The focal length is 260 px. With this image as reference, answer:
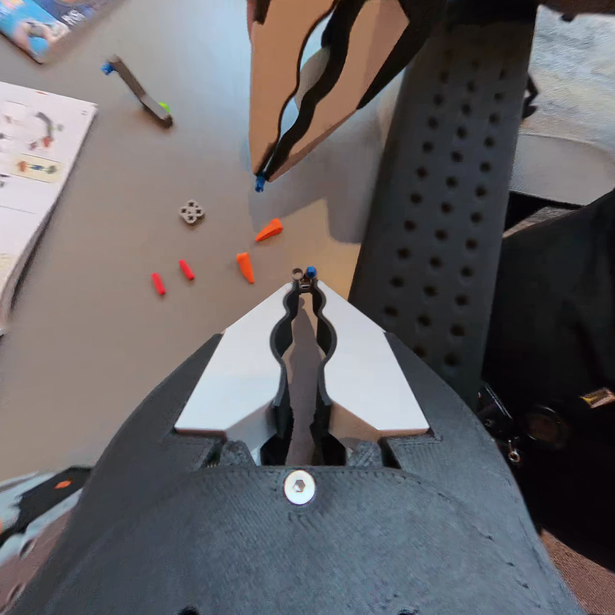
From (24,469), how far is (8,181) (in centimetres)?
20.5

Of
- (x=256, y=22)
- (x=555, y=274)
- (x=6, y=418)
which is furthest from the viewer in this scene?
(x=555, y=274)

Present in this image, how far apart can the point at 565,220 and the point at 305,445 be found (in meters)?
0.298

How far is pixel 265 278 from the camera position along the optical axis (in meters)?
0.196

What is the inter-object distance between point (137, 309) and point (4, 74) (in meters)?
0.225

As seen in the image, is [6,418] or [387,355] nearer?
[387,355]

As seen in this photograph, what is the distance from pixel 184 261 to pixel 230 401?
15.4 centimetres

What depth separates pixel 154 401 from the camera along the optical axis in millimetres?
71

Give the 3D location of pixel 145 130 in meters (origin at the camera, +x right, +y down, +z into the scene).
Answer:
(-0.130, -0.142, 0.207)

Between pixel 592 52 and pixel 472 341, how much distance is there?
186.7 cm

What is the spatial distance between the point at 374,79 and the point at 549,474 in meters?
0.295

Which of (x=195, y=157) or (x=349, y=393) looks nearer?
(x=349, y=393)

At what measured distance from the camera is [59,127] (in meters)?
0.202

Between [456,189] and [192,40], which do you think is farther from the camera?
[192,40]

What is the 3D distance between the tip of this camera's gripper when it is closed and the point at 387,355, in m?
0.078

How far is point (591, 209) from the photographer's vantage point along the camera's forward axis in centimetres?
22.0

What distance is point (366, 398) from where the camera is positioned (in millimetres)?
72

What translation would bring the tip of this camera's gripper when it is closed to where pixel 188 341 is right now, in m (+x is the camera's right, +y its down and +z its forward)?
(-0.085, 0.039, 0.033)

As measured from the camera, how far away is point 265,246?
199 millimetres

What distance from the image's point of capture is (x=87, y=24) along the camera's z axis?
0.217m

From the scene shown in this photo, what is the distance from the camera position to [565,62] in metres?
1.115

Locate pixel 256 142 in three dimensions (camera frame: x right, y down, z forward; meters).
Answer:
(-0.029, -0.093, 0.146)

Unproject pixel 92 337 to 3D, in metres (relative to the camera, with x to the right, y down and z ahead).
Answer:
(-0.152, 0.021, 0.182)

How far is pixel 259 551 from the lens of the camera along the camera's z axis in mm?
43

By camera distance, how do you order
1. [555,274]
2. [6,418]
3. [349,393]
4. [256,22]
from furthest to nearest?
[555,274], [6,418], [256,22], [349,393]

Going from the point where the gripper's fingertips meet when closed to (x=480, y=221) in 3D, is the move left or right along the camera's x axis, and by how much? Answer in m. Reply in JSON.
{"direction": "right", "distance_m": 0.127}

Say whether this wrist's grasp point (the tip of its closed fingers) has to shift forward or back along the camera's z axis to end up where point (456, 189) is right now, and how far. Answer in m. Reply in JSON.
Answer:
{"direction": "forward", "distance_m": 0.038}
